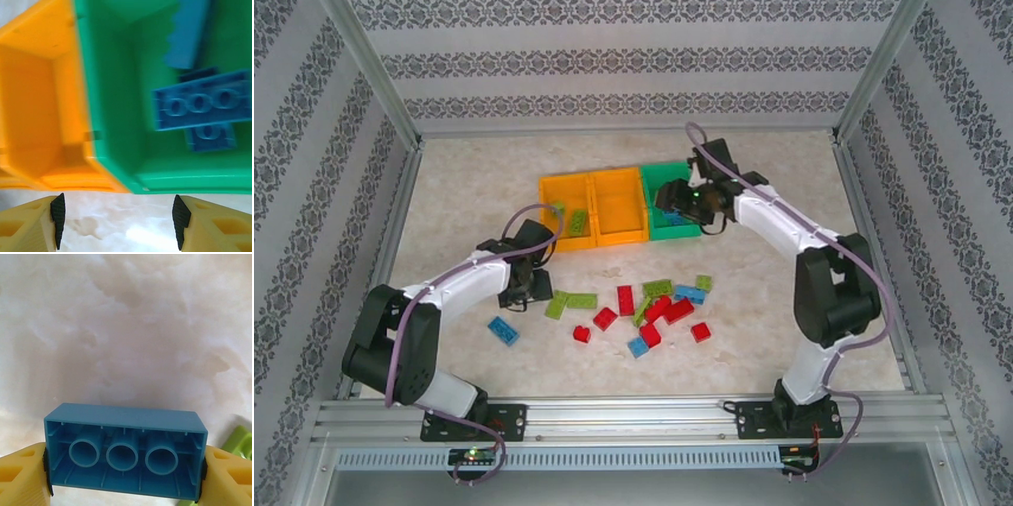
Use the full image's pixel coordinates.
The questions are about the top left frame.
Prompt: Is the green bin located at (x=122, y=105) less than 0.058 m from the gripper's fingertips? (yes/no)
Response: no

